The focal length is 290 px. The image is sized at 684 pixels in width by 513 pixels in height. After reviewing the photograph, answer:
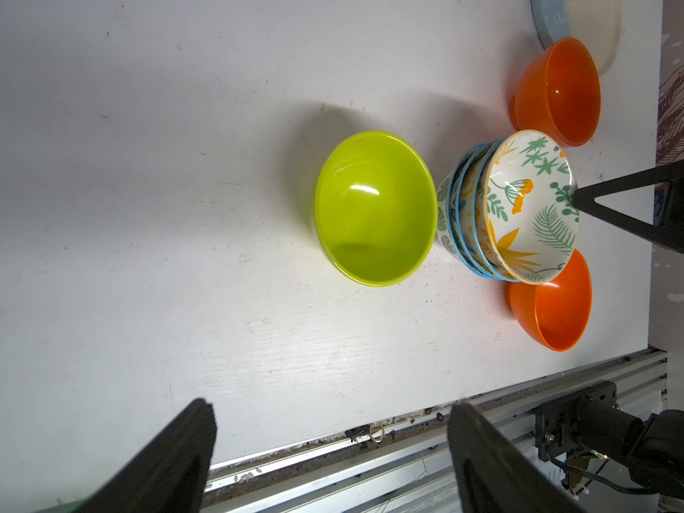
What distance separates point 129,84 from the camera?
0.630 ft

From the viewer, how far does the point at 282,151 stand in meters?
0.240

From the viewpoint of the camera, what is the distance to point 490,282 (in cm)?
35.8

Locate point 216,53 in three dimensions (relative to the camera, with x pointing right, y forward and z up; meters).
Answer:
(-0.096, 0.214, 0.146)

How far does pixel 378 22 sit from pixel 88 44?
23.6 centimetres

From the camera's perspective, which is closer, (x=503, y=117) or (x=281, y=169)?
(x=281, y=169)

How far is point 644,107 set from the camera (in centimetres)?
51.0

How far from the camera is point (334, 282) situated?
0.266 m

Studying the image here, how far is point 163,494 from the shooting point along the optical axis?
0.069m

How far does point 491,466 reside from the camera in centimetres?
7.4

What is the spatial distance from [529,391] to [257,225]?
0.420 m

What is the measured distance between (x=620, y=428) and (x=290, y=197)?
1.662ft

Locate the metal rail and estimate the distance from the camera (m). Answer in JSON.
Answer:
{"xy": [373, 461], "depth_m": 0.291}

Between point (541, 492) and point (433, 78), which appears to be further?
point (433, 78)

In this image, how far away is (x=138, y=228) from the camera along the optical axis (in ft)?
0.651

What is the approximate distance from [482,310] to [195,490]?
0.343 metres

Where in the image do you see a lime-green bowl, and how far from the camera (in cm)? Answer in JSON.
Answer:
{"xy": [373, 208], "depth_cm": 26.4}

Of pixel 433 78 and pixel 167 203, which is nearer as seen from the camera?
pixel 167 203

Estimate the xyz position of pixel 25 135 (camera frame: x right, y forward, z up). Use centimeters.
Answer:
(-19.6, 17.1, 7.0)
